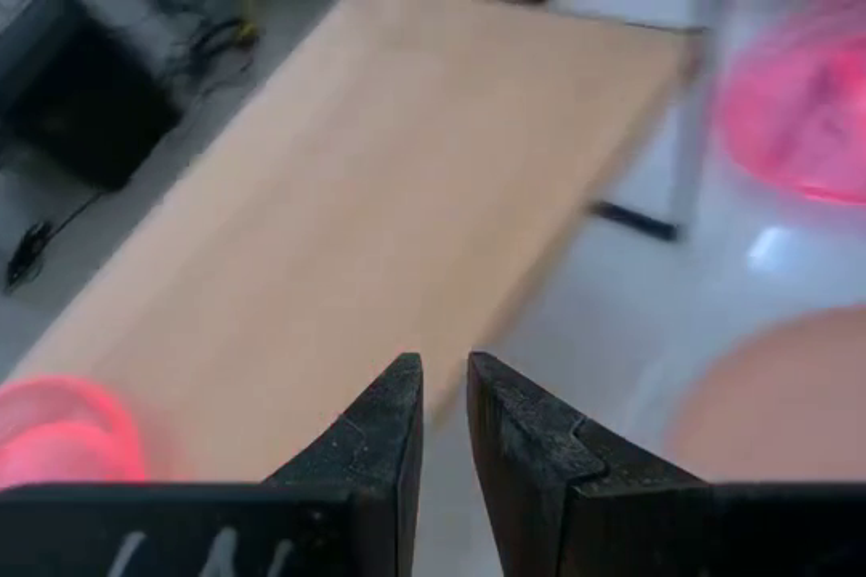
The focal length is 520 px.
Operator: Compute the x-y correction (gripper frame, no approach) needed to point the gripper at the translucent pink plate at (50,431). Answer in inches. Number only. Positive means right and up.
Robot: [-6.4, -3.0]
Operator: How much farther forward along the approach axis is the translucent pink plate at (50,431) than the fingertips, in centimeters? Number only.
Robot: 9.2
